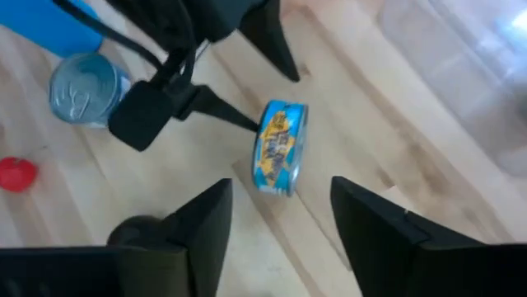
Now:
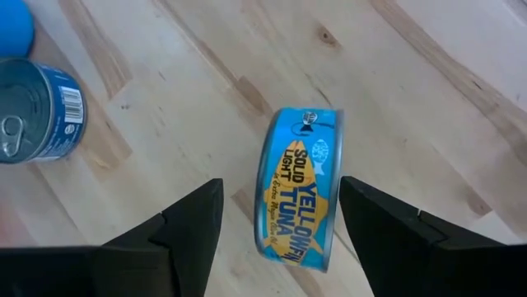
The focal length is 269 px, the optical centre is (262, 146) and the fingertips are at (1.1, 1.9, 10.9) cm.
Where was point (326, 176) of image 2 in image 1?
[294, 127]
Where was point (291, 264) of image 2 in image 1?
[270, 184]
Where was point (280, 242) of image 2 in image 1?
[266, 163]
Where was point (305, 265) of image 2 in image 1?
[277, 186]
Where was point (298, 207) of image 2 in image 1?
[278, 142]
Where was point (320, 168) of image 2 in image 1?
[292, 123]
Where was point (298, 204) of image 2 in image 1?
[278, 140]
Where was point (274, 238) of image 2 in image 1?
[263, 161]
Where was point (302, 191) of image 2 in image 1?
[281, 134]
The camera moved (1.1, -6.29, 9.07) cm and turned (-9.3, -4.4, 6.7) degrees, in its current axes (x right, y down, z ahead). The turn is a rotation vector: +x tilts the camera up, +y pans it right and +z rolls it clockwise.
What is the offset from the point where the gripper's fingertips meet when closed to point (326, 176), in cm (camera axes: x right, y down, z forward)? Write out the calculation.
In image 1: (294, 127)
Lens distortion: small
With the camera's turn undone = (294, 127) rotated by (9.3, 4.4, -6.7) degrees = (311, 77)
Parallax in y = 77 - 176 = -99 px
Pixels from centre = 77 - 146 = -69 px
Depth = (focal length * move down - pixels from centre * move ahead) / parallax = (269 * (-6.29) - (-69) * 9.07) / (-99) = (-1692.01 - (-625.83)) / (-99) = -1066.18 / (-99) = 10.8 cm
Right of the camera = (x - centre x) * depth / focal length = (326 - 262) * 10.8 / 269 = 2.6 cm
Down from the camera = (y - centre y) * depth / focal length = (176 - 146) * 10.8 / 269 = 1.2 cm
From the fingertips = (right, down, depth) - fingertips = (2.6, 1.2, 10.8) - (1.1, 1.9, 10.9) = (1.5, -0.7, -0.1) cm
Between the fingers? yes
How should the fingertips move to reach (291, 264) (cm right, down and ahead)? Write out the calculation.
In image 1: (270, 184)
Lens distortion: small
With the camera's turn undone = (270, 184) rotated by (9.3, 4.4, -6.7) degrees = (292, 138)
Parallax in y = 138 - 264 = -126 px
Pixels from centre = 138 - 146 = -8 px
Depth = (focal length * move down - pixels from centre * move ahead) / parallax = (269 * (-6.29) - (-8) * 9.07) / (-126) = (-1692.01 - (-72.56)) / (-126) = -1619.45 / (-126) = 12.9 cm
Right of the camera = (x - centre x) * depth / focal length = (291 - 262) * 12.9 / 269 = 1.4 cm
Down from the camera = (y - centre y) * depth / focal length = (264 - 146) * 12.9 / 269 = 5.7 cm
From the fingertips = (right, down, depth) - fingertips = (1.4, 5.7, 12.9) - (1.1, 1.9, 10.9) = (0.3, 3.8, 2.0) cm
Between the fingers? no
